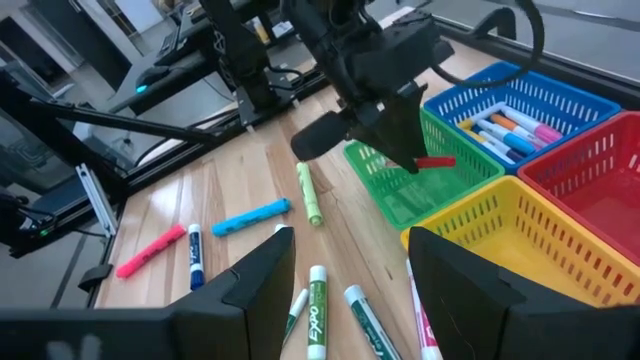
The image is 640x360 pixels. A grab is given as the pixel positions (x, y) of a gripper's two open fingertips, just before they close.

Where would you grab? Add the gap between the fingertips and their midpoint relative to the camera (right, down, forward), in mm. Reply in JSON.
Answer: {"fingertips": [[240, 240], [278, 196]], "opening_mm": 82, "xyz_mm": [-86, 50, 458]}

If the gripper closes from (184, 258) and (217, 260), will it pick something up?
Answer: Yes

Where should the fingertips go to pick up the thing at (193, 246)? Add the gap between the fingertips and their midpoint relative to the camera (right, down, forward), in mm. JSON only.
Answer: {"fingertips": [[188, 261], [210, 248]], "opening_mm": 36, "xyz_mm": [-172, 102, 456]}

